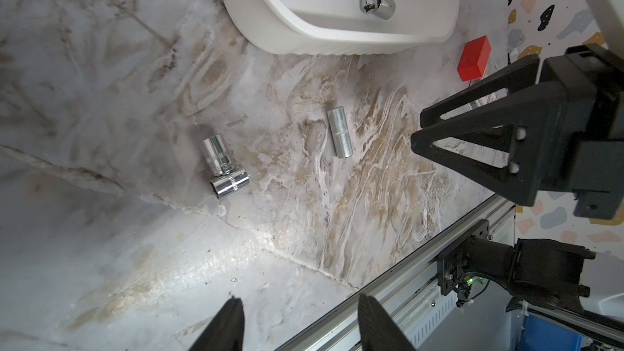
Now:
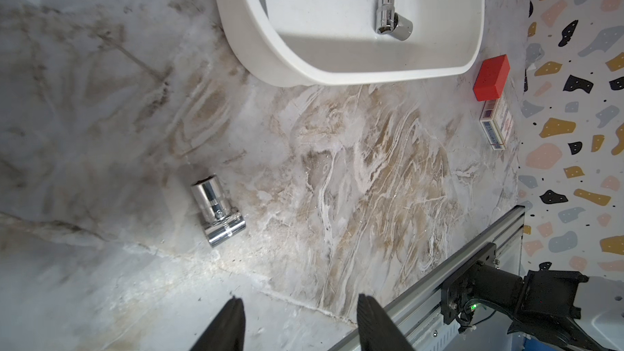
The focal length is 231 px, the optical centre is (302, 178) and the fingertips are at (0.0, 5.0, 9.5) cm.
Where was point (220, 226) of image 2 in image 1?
[226, 180]
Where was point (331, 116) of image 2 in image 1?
[324, 88]
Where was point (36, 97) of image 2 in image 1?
[63, 56]
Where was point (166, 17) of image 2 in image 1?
out of view
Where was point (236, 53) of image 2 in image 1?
[235, 23]
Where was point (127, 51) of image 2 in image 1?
[140, 20]
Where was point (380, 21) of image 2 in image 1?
[365, 0]
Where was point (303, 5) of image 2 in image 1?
out of view
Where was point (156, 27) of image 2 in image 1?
out of view
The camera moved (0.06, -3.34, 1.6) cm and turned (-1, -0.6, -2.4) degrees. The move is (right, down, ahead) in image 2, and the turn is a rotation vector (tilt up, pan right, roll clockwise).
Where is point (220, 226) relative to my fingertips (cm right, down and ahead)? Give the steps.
Match in image 1: (226, 180)
Lens distortion: small
With the camera's turn undone = (226, 180) rotated by (1, 0.6, 2.4) degrees = (229, 173)
Disparity in y = 173 - 226 = -53 px
Pixels from centre = 173 - 178 = -5 px
Depth = (focal length * move down - pixels from centre * move ahead) / disparity = (231 * (-3.34) - (-5) * 1.6) / (-53) = (-771.54 - (-8)) / (-53) = -763.54 / (-53) = 14.4 cm
Right of the camera ≈ -5.1 cm
Down from the camera ≈ 2.8 cm
From the fingertips = (right, down, depth) - fingertips = (-5.1, 2.8, 14.4) - (0.0, 5.0, 9.5) = (-5.1, -2.2, 4.9) cm
Is that point where the fingertips would close? no
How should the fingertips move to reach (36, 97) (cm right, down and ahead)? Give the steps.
Match in image 1: (63, 56)
Lens distortion: small, but non-square pixels can throw off triangulation
Depth ≈ 11.0 cm
Right of the camera ≈ -12.7 cm
Down from the camera ≈ -3.7 cm
From the fingertips = (right, down, depth) - fingertips = (-12.7, -3.7, 11.0) - (0.0, 5.0, 9.5) = (-12.7, -8.7, 1.5) cm
Is that point where the fingertips would close? no
